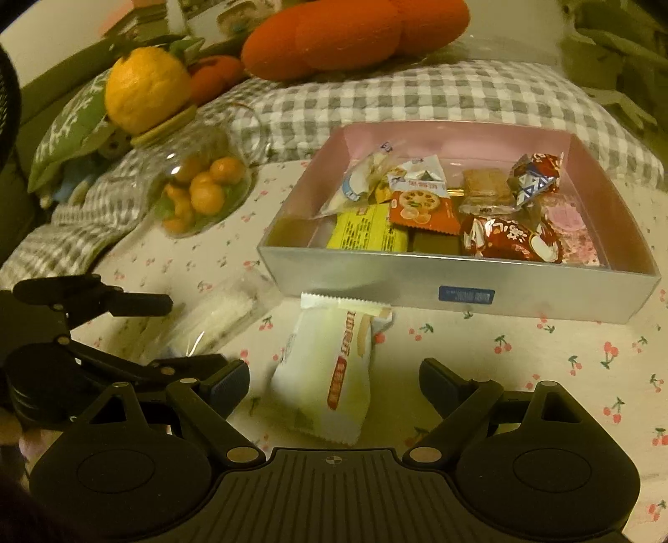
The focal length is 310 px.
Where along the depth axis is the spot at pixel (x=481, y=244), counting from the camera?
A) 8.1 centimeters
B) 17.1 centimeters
B)
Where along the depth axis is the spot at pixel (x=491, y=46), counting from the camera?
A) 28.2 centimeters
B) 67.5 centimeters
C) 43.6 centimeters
C)
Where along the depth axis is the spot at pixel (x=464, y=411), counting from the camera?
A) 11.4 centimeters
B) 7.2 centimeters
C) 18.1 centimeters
B)
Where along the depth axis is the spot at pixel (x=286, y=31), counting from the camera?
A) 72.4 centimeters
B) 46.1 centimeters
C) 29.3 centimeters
C)
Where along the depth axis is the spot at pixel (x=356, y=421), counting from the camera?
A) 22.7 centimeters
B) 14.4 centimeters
B)
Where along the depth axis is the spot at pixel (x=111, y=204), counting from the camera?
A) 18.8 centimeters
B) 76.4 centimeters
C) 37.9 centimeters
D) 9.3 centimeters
C)
